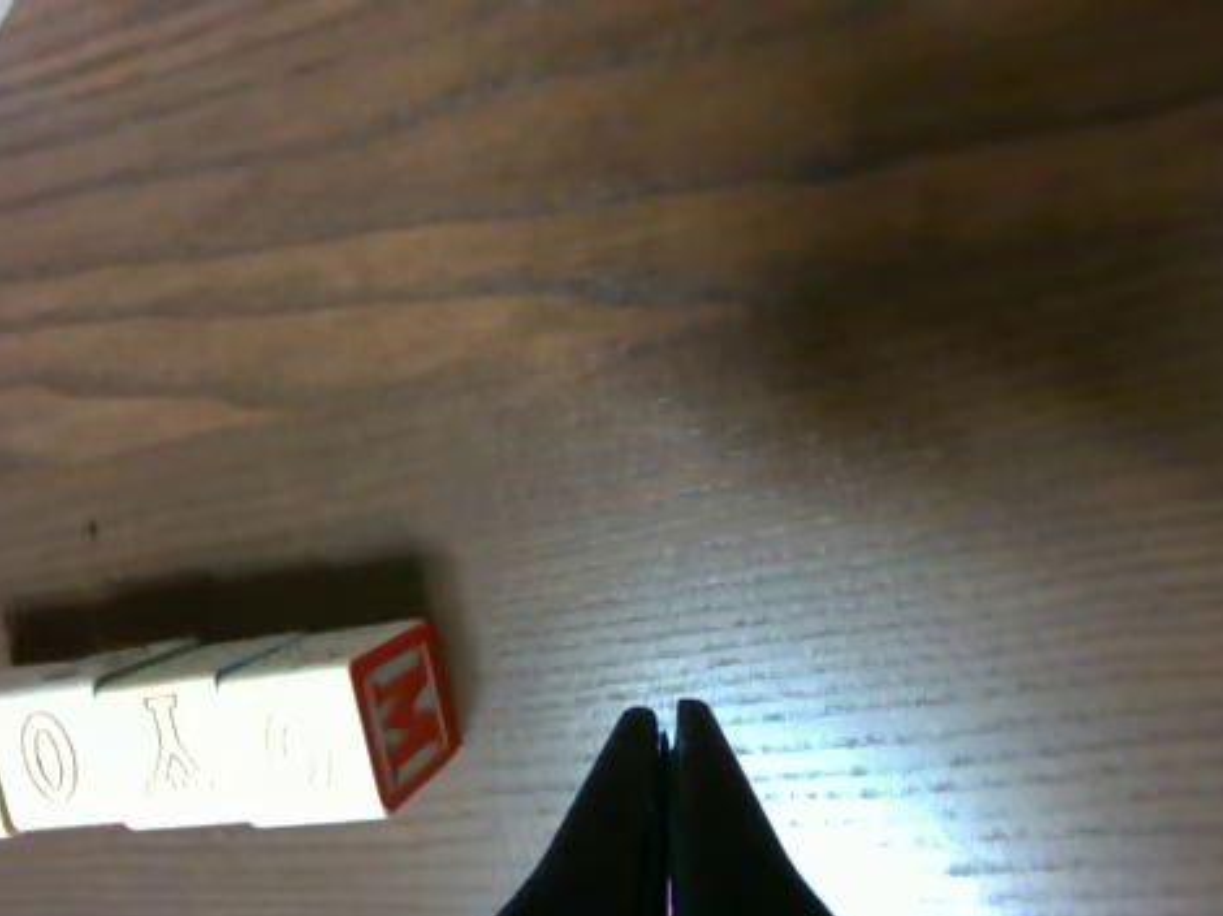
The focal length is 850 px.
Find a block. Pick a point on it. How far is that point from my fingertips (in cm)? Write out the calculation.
Where the fingertips would meet: pixel (648, 775), depth ≈ 9.5 cm
Block: pixel (342, 719), depth ≈ 15.0 cm
Forward = object depth - fingertip depth = 15.0 - 9.5 = 5.5 cm
Right of the fingertips ≈ -5.5 cm
Down from the fingertips ≈ 1.1 cm
Straight-line distance = √(forward² + right² + down²) = √(5.5² + (-5.5)² + 1.1²) = 7.9 cm
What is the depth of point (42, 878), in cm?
21.4
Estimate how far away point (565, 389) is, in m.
0.164
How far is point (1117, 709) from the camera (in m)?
0.143
